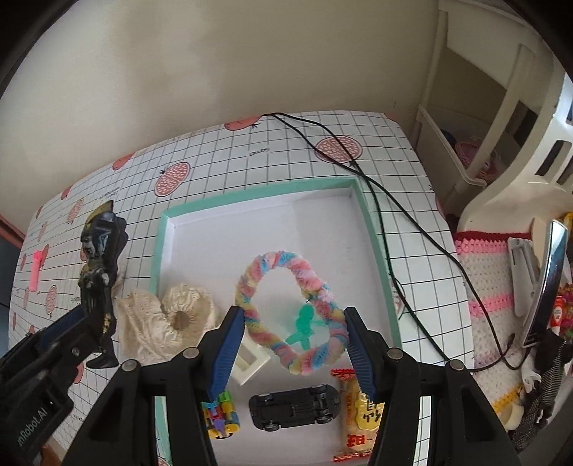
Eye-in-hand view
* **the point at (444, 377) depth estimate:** 5.8 centimetres
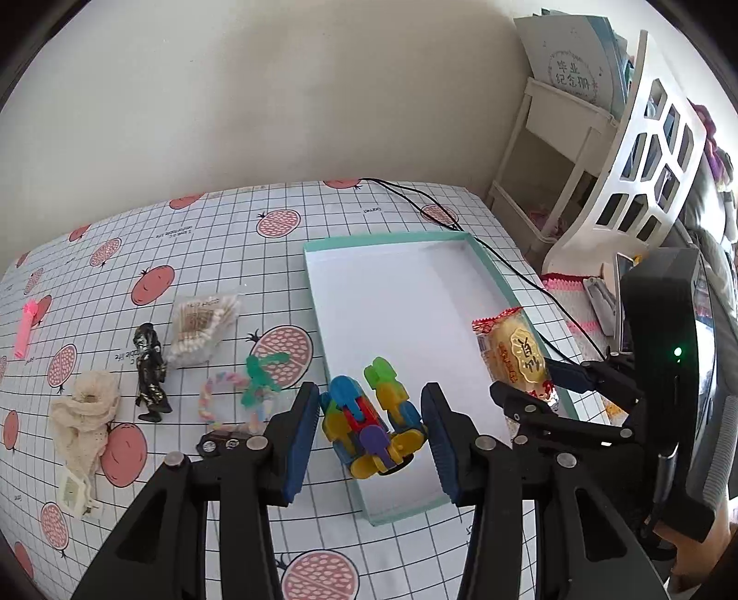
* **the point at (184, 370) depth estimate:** 23.9 centimetres
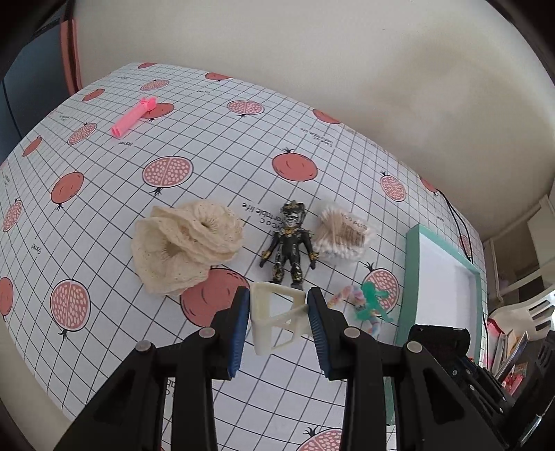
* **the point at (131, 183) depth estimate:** 23.0 centimetres
